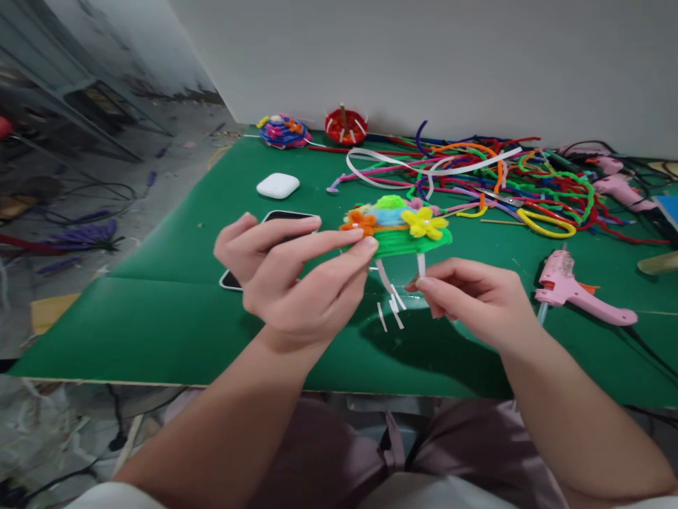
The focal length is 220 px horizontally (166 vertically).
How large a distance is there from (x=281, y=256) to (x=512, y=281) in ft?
0.447

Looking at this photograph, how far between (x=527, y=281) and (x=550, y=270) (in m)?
0.035

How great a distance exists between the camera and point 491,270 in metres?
0.123

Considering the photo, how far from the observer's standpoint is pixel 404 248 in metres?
0.123

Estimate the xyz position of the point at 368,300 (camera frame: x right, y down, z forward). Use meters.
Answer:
(0.036, 0.073, 0.267)

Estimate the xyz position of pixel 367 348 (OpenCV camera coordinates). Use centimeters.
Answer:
(3.1, 13.5, 24.0)

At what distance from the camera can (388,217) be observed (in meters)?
0.134

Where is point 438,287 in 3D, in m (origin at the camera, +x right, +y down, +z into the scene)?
(0.061, 0.027, 0.127)

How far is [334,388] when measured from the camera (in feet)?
0.745

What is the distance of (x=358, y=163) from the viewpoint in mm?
411

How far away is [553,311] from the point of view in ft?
0.716

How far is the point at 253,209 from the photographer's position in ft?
1.216

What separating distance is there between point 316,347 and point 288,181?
32.8 centimetres

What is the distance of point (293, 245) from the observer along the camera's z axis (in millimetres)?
115

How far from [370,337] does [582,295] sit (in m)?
0.265

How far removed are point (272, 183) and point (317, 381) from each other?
0.349 meters

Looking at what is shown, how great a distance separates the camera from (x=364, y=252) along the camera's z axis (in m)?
0.123
